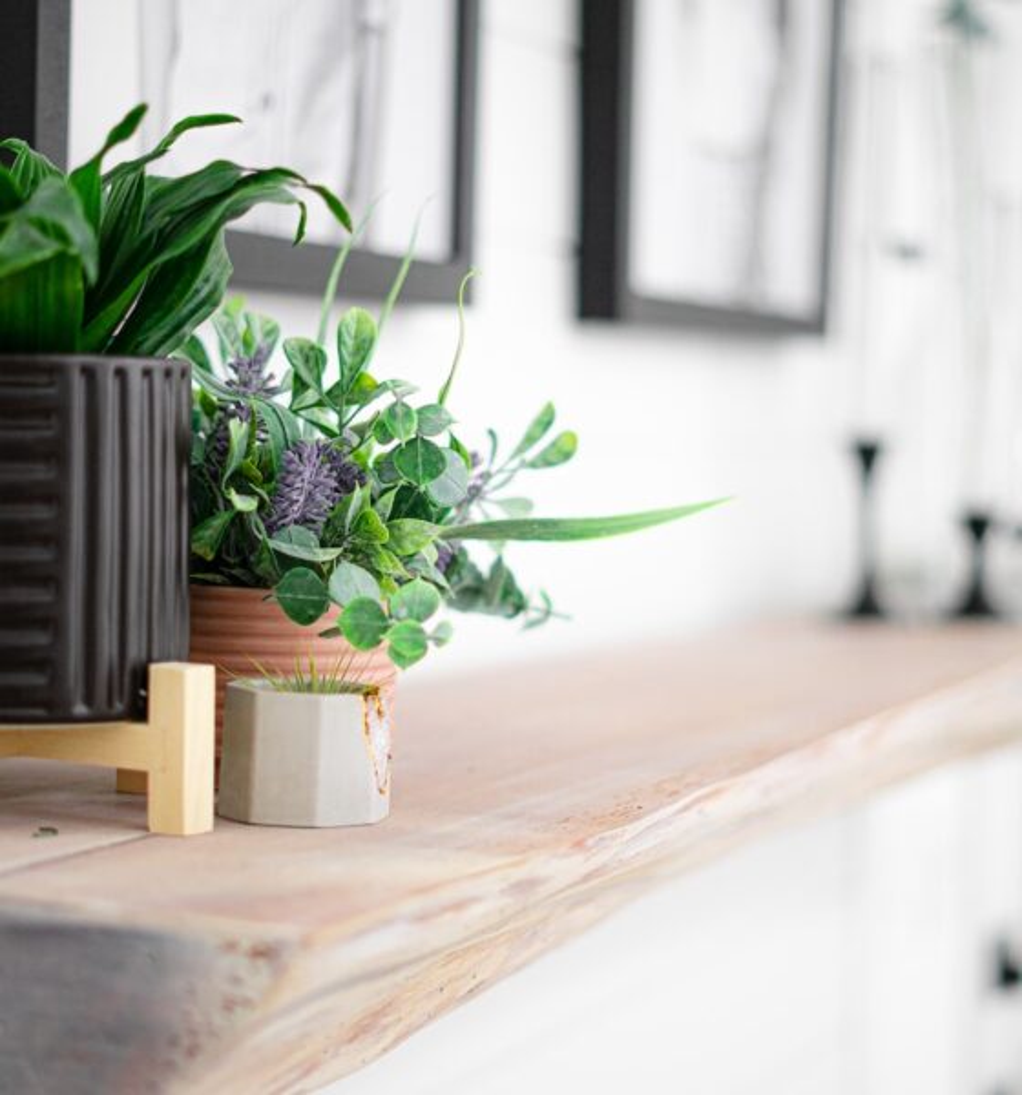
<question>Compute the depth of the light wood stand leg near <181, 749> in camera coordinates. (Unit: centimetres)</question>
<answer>113.2 cm</answer>
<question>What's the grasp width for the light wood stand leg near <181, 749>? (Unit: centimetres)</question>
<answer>2.4 cm</answer>
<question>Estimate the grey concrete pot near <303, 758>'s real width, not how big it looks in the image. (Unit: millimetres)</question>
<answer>69 mm</answer>
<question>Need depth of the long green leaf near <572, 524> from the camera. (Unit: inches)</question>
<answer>48.1 in</answer>
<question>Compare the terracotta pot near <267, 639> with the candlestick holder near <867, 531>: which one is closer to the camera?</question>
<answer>The terracotta pot</answer>
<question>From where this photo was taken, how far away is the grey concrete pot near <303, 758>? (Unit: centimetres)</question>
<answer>115.8 cm</answer>
